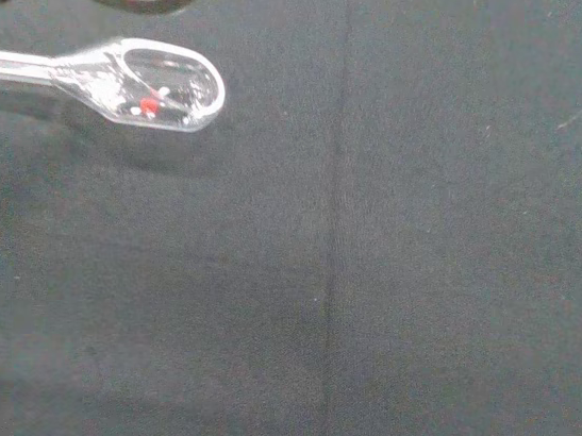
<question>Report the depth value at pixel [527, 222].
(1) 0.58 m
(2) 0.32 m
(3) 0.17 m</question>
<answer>2</answer>
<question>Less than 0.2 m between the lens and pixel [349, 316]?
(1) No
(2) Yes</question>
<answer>1</answer>
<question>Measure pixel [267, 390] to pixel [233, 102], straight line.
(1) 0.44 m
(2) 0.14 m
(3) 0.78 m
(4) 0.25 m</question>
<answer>2</answer>
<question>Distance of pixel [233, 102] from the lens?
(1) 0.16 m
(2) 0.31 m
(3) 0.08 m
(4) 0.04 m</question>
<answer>2</answer>
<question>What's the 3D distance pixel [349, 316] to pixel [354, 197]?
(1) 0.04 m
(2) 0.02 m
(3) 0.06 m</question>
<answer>3</answer>
